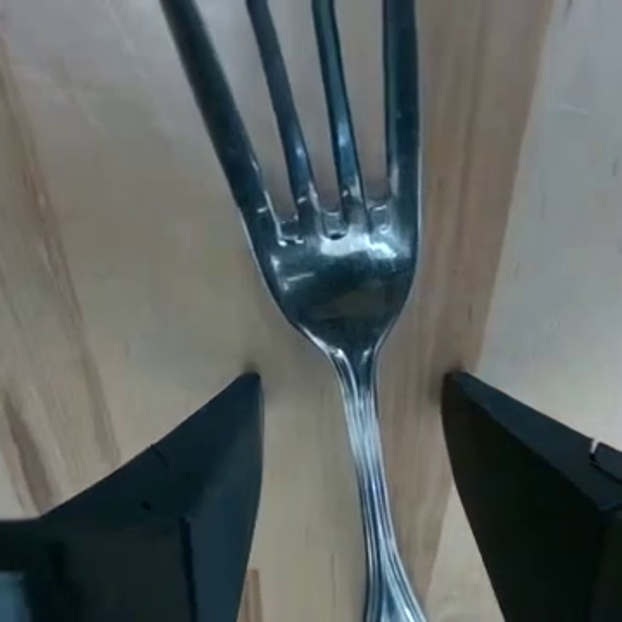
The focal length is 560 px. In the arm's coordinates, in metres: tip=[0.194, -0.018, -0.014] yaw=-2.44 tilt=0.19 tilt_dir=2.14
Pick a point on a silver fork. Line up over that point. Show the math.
Silver fork: pixel (342, 275)
Where the gripper would land: (367, 402)
Error right in the picture ≈ -0.005 m
Error up in the picture ≈ 0.029 m
Picture right, in the arm's axes = (cos(yaw), sin(yaw)) = (cos(-2.44), sin(-2.44)) = (-0.764, -0.645)
Picture up, in the arm's axes = (-sin(yaw), cos(yaw)) = (0.645, -0.764)
Move = error right * picture right + error up * picture up = -0.005 * (-0.764, -0.645) + 0.029 * (0.645, -0.764) = (0.023, -0.019) m
Goal = tip + move = (0.194, -0.018) + (0.023, -0.019) = (0.217, -0.037) m
Distance to move = sqrt(0.023^2 + (-0.019)^2) = 0.030 m
Lined up to begin with (within 0.02 m)? 0.030 >= 0.02, so no
